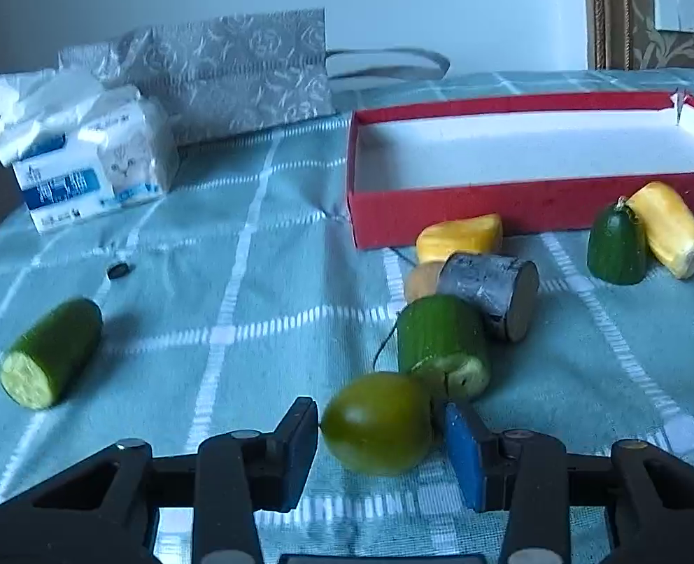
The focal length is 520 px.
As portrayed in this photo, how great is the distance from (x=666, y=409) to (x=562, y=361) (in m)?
0.048

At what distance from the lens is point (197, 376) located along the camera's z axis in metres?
0.226

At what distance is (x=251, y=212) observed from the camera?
1.181 ft

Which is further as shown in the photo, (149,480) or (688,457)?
(688,457)

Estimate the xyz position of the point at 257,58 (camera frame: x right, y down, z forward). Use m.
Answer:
(-0.094, -0.228, 0.497)

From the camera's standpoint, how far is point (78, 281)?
0.315 m

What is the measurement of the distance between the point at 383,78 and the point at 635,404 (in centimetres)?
55.6

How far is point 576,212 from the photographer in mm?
269

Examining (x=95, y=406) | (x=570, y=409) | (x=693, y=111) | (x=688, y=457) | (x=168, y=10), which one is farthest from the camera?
(x=168, y=10)

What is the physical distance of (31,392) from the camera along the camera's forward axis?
0.211 metres

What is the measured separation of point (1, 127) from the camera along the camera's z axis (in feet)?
1.211

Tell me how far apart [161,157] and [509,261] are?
1.044ft

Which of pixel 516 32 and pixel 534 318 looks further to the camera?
pixel 516 32

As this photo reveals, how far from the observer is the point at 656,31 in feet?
2.190

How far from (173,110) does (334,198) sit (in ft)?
0.801

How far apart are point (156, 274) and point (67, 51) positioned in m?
0.338

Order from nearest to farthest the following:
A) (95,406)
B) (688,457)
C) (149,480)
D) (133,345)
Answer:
(149,480), (688,457), (95,406), (133,345)

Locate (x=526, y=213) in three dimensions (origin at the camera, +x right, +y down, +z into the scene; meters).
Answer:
(0.097, -0.038, 0.270)

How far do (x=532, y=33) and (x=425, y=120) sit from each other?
488 mm

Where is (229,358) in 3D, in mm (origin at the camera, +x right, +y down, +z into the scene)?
(-54, 35, 233)

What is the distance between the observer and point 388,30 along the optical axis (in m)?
0.753

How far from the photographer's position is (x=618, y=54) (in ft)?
2.245
